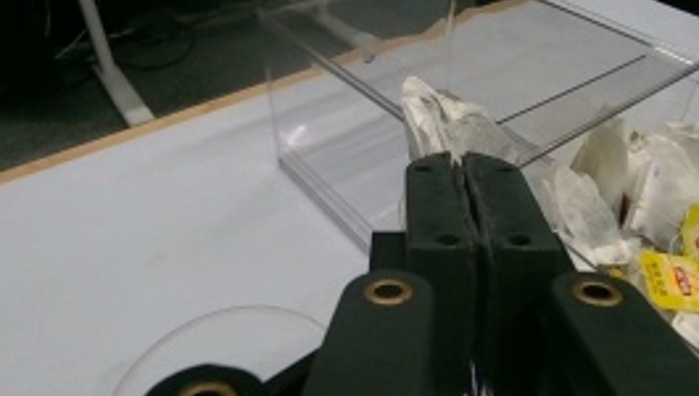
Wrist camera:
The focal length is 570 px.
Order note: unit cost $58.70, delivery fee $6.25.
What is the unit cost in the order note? $58.70
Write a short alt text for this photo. A black robot gripper reaches over a white table beside a clear container and some tea bags.
Between the white tea bag at (441, 125) and the spot at (254, 22), what's the distance, in mm? Use a full sentence. Between the white tea bag at (441, 125) and the spot at (254, 22), the distance is 2034 millimeters.
What is the true 3D distance from the spot at (56, 204) to the spot at (38, 373), in mm? Use a full sentence. Measured point to point, the spot at (56, 204) and the spot at (38, 373) are 124 millimeters apart.
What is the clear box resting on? The white tabletop
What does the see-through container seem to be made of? Clear plastic or acrylic
